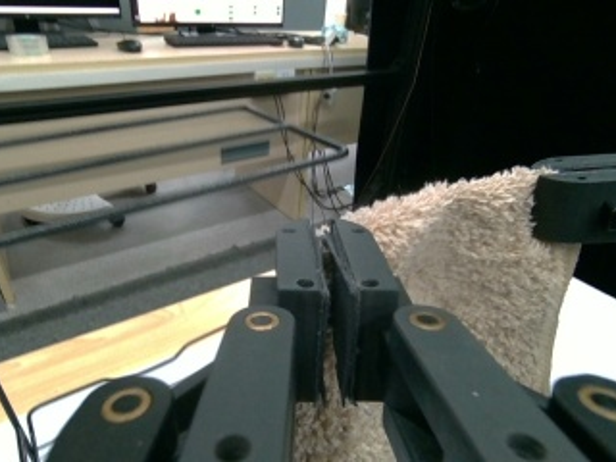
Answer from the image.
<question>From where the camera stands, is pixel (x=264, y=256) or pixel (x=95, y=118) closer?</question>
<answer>pixel (x=95, y=118)</answer>
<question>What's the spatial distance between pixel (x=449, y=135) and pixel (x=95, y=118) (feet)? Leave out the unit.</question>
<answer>4.1</answer>
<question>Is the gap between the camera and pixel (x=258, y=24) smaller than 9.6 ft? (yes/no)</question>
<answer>Yes</answer>
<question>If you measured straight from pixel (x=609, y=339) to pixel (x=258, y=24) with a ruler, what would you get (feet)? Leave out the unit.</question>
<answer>5.4</answer>
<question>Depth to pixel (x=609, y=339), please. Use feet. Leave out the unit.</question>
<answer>1.7</answer>
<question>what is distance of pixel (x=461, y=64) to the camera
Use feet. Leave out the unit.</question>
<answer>4.9</answer>
